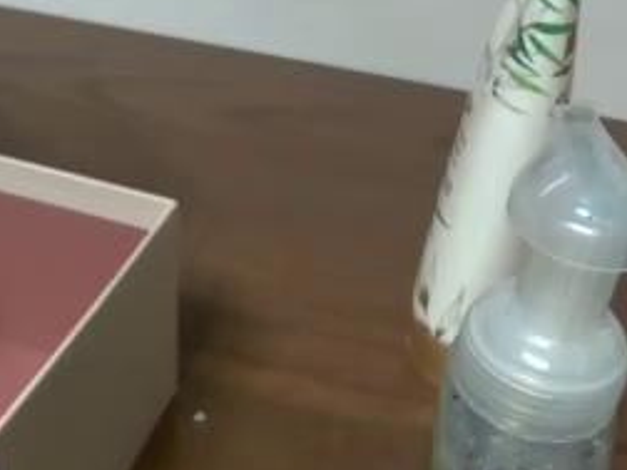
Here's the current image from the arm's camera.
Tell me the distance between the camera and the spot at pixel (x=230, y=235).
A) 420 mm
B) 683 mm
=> A
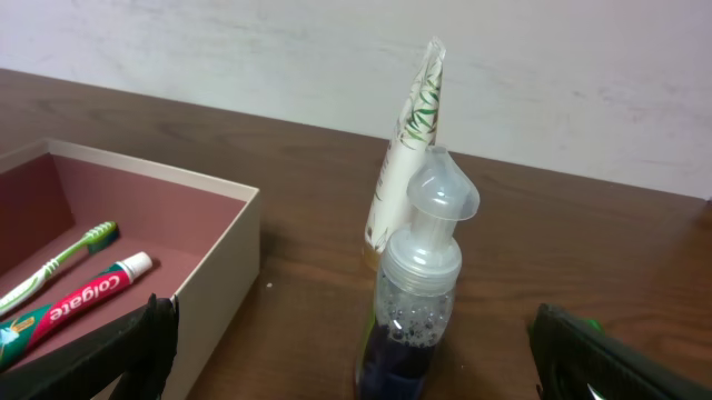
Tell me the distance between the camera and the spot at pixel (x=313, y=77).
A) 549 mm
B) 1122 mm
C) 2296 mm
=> A
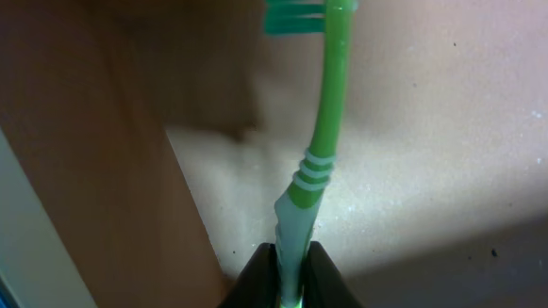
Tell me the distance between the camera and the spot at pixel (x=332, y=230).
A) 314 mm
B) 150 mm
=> B
